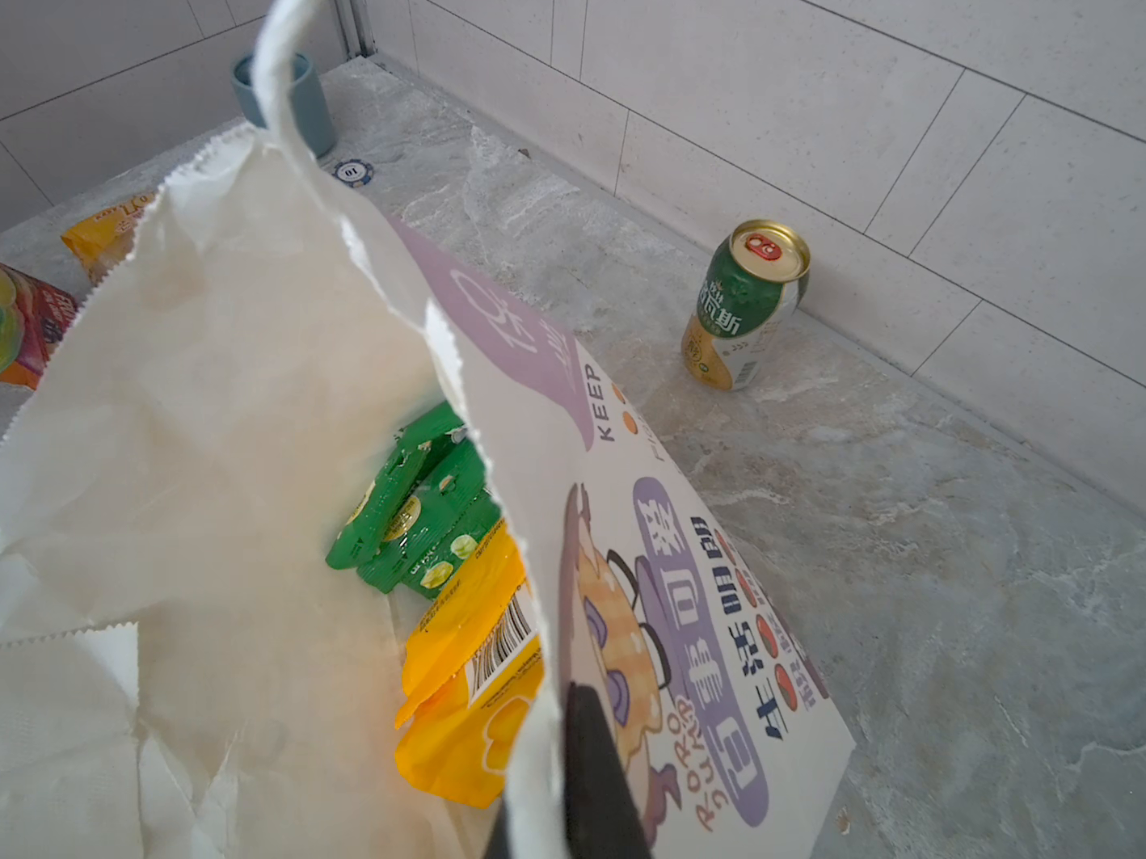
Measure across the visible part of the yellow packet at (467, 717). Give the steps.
Real size: about 9.9 cm
Edges: (440, 796), (510, 599)
Size in pixels = sqrt((510 - 440)^2 + (796 - 599)^2) = 209 px
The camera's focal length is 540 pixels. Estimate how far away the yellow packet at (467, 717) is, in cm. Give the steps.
Distance from the camera = focal length * real size / size in pixels = 540 * 9.9 / 209 = 25.6 cm
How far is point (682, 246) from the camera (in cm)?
52.6
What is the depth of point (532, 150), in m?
0.591
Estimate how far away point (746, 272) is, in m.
0.354
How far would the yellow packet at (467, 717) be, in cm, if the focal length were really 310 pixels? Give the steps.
Distance from the camera = focal length * real size / size in pixels = 310 * 9.9 / 209 = 14.7 cm
